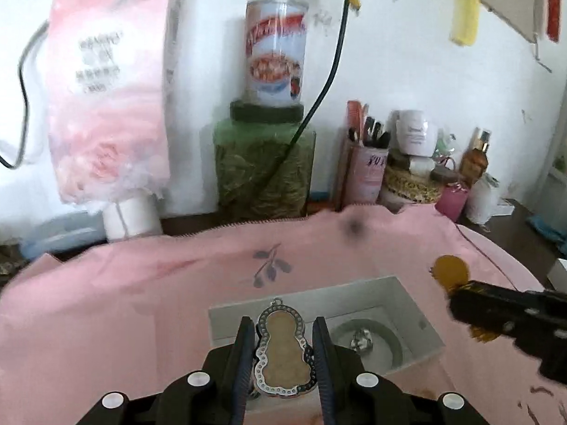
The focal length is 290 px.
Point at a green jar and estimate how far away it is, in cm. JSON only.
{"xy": [250, 142], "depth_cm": 29.1}
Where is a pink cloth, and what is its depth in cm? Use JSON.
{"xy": [118, 318], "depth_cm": 24.9}
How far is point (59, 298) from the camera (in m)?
0.242
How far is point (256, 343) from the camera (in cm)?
11.4
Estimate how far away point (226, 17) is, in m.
0.252
